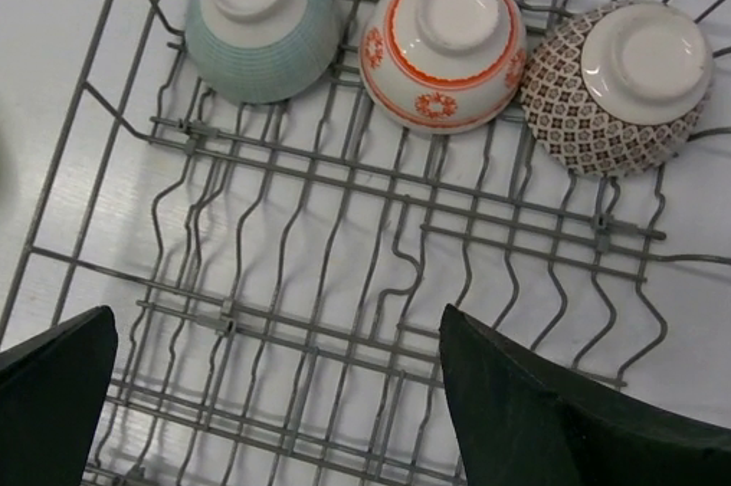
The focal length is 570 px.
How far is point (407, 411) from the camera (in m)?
0.372
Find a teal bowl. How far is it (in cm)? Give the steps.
Pixel: (262, 35)
Edges: (186, 25), (337, 25)
Apparent size = 337 - 186 = 151 px
True size ≈ 10.3 cm
Distance from the camera = focal length · true size / apparent size = 570 · 10.3 / 151 = 38.9 cm
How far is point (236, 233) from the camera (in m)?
0.401
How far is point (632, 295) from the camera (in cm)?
37.1
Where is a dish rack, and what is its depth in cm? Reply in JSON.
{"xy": [278, 250], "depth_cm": 39.8}
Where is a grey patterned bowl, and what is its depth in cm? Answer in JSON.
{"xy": [597, 143], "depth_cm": 34.9}
